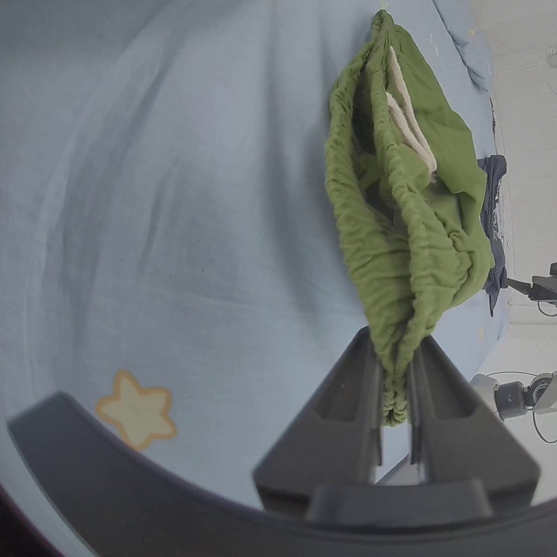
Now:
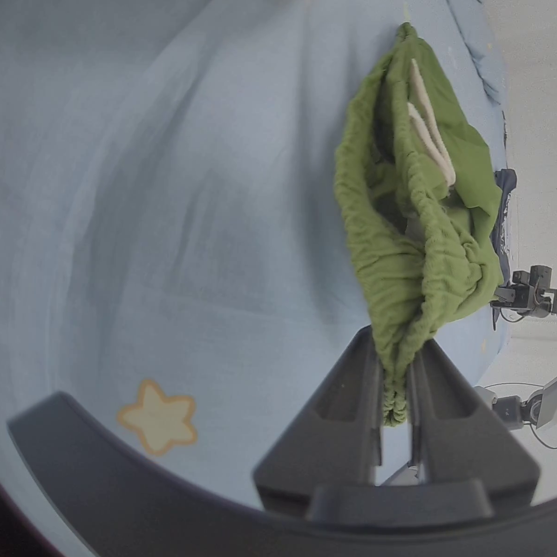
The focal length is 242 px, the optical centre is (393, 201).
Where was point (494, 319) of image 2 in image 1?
[492, 305]
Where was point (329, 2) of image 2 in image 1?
out of view
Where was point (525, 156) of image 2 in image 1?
[514, 141]
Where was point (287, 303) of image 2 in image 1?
[261, 291]
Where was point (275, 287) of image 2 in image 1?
[247, 274]
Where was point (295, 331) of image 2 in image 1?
[272, 320]
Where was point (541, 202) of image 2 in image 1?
[533, 187]
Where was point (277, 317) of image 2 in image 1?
[251, 305]
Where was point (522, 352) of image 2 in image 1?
[521, 338]
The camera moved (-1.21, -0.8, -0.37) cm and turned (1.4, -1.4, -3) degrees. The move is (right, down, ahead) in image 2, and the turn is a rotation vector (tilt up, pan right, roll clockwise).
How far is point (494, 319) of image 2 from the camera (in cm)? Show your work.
Match in image 1: (492, 305)
Lens distortion: too large to triangulate
Depth ≈ 63.9 cm
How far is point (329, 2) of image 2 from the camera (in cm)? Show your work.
Match in image 1: out of view, so can't triangulate
Depth ≈ 15.4 cm
